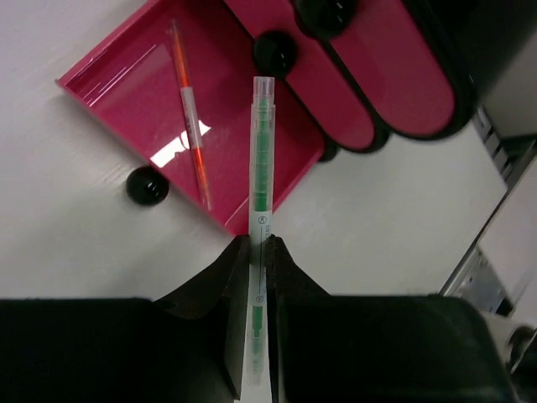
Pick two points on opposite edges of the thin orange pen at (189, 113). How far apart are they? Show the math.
Actual size ≈ 15.2 cm
Edge pixels: (173, 21), (207, 209)
Apparent size = √((207 - 173)² + (209 - 21)²) = 191 px
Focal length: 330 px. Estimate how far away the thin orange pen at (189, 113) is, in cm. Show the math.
Depth = focal length × actual size / apparent size = 330 × 15.2 / 191 = 26.3 cm
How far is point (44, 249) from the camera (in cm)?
23.2
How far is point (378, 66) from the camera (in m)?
0.176
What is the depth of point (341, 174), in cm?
34.5
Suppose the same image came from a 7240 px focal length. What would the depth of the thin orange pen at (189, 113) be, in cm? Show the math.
Depth = focal length × actual size / apparent size = 7240 × 15.2 / 191 = 576.2 cm
